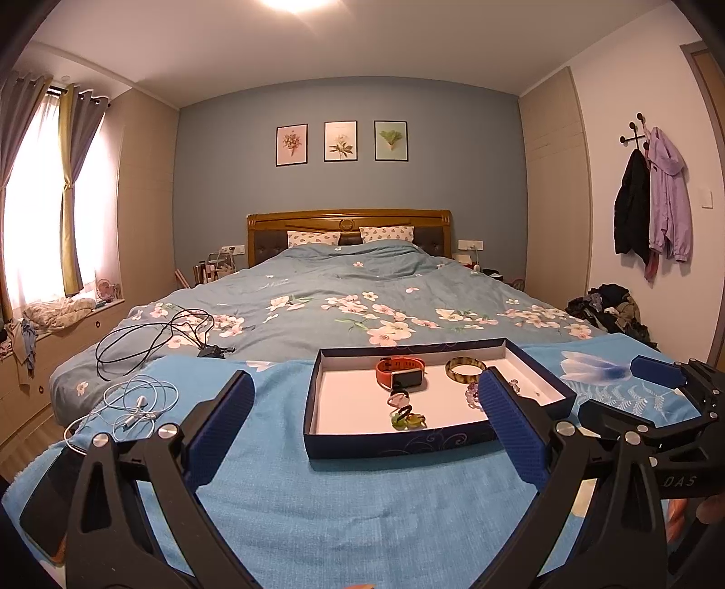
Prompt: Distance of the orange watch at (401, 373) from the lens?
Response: 1.1 feet

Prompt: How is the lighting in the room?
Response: Bright, with a ceiling light and daylight from the window

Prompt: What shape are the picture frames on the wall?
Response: Rectangular

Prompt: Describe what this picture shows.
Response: A bedroom with a large bed under floral bedding, and in front of it a shallow box holding a watch and bracelets on a blue cloth, with dark gripper jaws in the foreground.

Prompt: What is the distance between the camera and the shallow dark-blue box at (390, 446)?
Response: 0.7 feet

